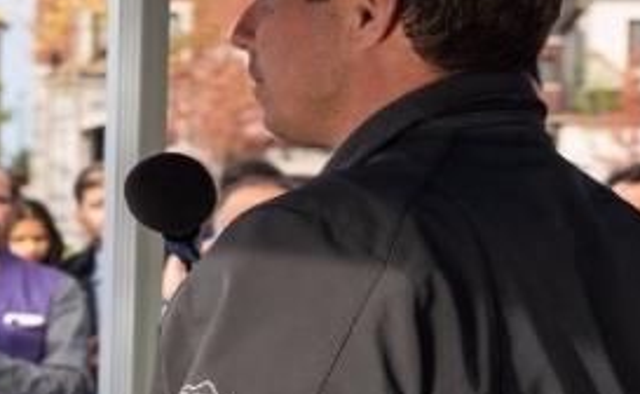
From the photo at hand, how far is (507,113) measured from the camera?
225cm

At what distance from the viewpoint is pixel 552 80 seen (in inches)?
1828

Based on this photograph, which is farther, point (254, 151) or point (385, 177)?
point (254, 151)

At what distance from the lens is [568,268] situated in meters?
2.22

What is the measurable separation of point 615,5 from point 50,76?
15247mm

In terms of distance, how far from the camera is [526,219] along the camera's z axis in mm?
2207

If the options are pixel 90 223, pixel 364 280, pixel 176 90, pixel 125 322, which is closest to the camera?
pixel 364 280

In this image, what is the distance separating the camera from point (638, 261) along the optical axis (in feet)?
7.67

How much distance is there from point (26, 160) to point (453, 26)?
39369 millimetres

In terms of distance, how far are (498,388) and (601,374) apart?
0.14m

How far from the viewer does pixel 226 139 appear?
4111cm

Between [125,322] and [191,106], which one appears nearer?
[125,322]

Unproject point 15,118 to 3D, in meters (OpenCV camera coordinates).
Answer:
(-4.98, -1.28, 41.65)

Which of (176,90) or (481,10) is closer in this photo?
(481,10)

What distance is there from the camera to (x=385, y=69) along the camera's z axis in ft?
7.43

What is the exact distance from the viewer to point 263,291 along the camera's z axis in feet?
6.76

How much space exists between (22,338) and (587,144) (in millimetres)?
39707

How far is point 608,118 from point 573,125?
2.90ft

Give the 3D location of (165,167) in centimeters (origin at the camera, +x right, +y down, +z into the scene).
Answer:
(-16, -3, 270)

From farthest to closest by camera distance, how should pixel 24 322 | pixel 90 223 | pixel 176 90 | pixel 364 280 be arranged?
pixel 176 90, pixel 90 223, pixel 24 322, pixel 364 280

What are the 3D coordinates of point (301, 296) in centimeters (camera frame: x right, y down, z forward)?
(-2, 8, 204)

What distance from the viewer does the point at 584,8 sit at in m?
47.4

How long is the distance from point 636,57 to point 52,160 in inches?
510
